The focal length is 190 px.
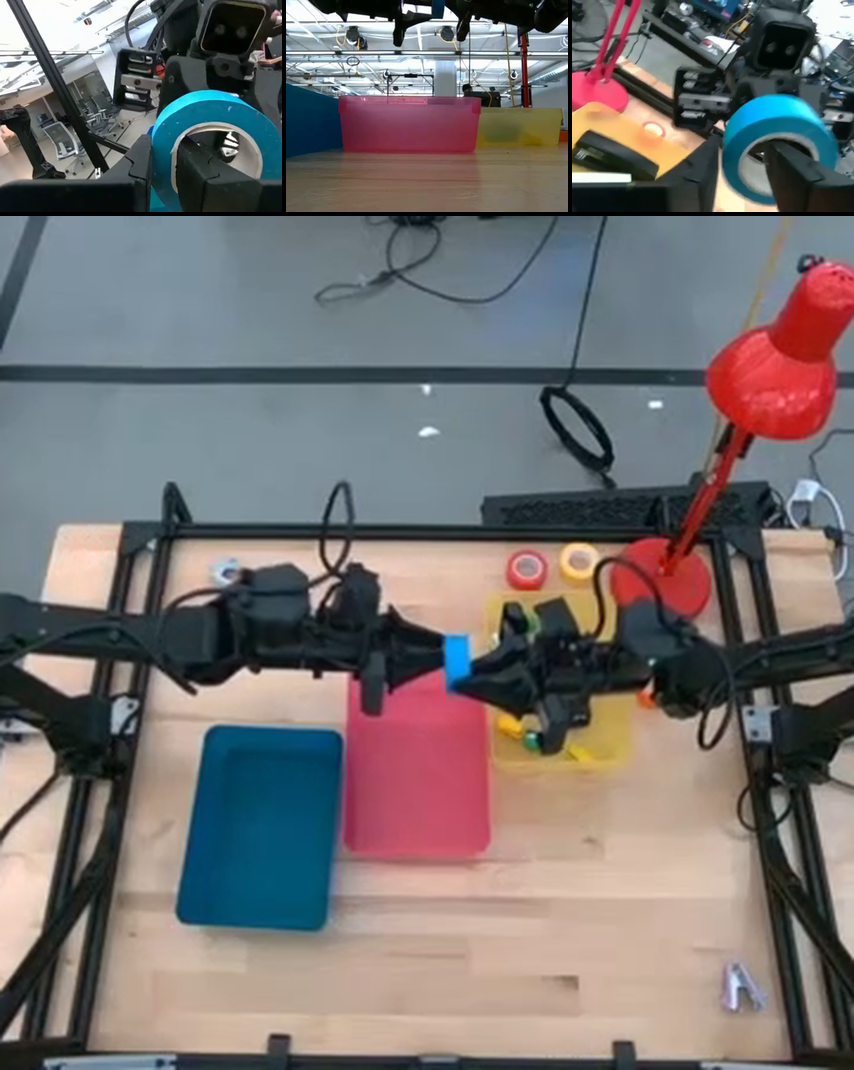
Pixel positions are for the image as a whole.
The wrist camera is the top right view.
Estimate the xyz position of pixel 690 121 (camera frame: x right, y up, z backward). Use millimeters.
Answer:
(-21, -15, -181)

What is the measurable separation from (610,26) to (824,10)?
5.022 metres

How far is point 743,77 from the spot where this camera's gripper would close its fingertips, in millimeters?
60

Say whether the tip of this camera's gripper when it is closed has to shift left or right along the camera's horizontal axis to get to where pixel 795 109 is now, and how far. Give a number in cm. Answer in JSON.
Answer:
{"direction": "right", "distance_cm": 2.6}

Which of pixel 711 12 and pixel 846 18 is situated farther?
pixel 846 18

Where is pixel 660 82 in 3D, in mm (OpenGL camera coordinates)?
(-193, 86, -712)

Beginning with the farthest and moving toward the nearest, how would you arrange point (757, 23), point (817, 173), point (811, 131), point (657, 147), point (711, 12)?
1. point (711, 12)
2. point (657, 147)
3. point (757, 23)
4. point (811, 131)
5. point (817, 173)

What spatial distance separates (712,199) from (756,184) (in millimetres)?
32

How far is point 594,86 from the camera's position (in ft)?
1.551

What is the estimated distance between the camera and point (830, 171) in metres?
0.063

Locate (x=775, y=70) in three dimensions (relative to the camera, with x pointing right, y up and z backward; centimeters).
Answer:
(6.1, 3.5, -18.2)

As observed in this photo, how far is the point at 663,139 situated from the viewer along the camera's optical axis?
408 millimetres

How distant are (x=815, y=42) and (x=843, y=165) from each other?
4442 millimetres

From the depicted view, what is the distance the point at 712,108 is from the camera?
17.0cm

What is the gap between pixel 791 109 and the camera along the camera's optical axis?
93 millimetres

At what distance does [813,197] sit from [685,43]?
2.826 feet

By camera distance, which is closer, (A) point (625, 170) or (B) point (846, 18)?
(A) point (625, 170)

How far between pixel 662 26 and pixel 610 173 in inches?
28.02

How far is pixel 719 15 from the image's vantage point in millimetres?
1213

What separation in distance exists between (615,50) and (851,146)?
15.108 feet

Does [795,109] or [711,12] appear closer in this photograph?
[795,109]

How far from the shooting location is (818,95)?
0.500ft

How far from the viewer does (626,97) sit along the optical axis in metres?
0.511

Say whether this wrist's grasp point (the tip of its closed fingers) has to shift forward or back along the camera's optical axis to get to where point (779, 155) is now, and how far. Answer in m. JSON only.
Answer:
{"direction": "back", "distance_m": 0.028}

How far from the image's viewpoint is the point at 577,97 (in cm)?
42.3

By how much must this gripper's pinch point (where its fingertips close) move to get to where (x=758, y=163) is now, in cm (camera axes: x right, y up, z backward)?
(1.2, -1.5, -0.5)

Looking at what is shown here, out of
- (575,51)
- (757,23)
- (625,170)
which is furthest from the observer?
(575,51)
